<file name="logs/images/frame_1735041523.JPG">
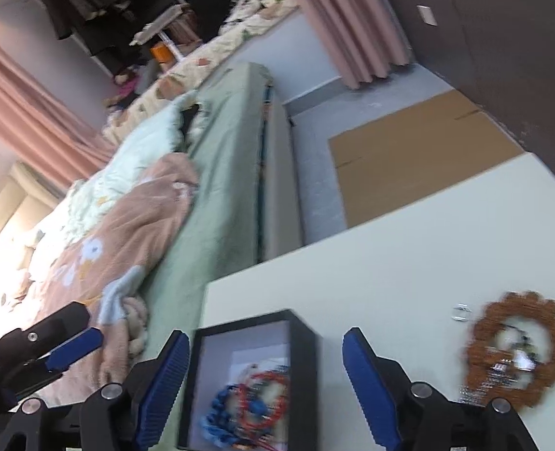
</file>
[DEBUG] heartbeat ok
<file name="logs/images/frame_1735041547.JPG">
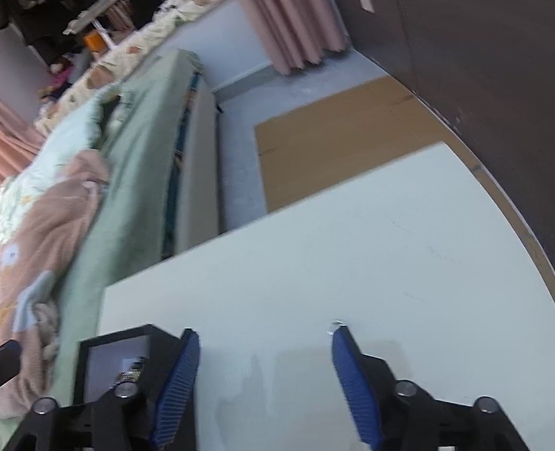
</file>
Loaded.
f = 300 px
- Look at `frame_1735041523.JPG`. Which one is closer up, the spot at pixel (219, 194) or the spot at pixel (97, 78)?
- Looking at the spot at pixel (219, 194) and the spot at pixel (97, 78), what sits nearer the lens is the spot at pixel (219, 194).
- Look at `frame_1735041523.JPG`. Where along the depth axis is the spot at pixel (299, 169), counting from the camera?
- In camera coordinates, the spot at pixel (299, 169) has a depth of 132.7 centimeters.
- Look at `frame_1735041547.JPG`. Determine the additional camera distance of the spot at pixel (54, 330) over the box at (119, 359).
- The depth gap between the box at (119, 359) and the farther spot at pixel (54, 330) is 9.9 centimeters.
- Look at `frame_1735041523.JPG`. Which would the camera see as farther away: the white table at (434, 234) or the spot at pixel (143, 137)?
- Looking at the white table at (434, 234) and the spot at pixel (143, 137), the one further back is the spot at pixel (143, 137).
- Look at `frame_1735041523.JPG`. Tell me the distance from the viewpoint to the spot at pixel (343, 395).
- The depth of the spot at pixel (343, 395) is 20.8 centimeters.
